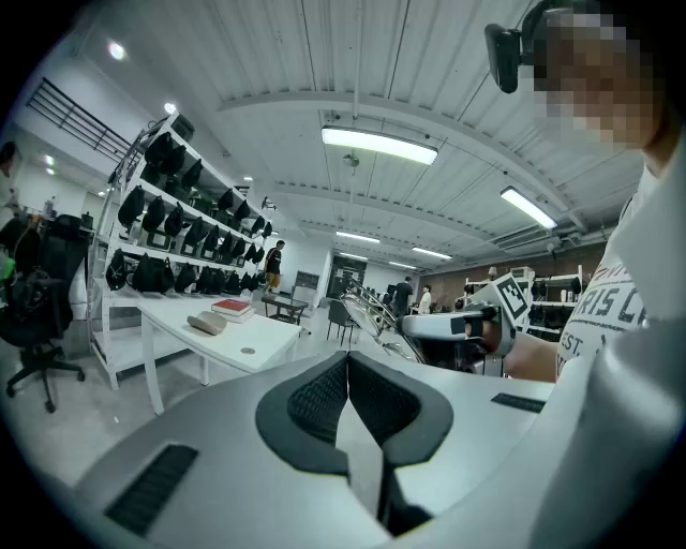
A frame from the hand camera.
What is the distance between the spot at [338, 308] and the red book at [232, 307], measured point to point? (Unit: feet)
approximately 6.9 ft

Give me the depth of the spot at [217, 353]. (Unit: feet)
approximately 1.5 ft

